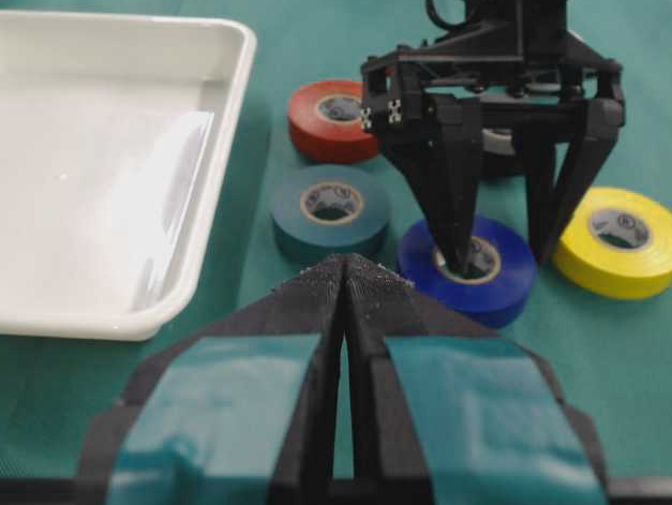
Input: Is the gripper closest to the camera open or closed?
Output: It looks closed, with its two fingers together at the tips.
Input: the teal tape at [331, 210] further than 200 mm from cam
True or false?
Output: true
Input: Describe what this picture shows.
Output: Two black robot grippers are over a green surface with several colored rolls of tape and a white tray on it, and the far gripper is reaching down to the blue roll.
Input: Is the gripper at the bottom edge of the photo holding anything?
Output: No, there is nothing held between its fingers.
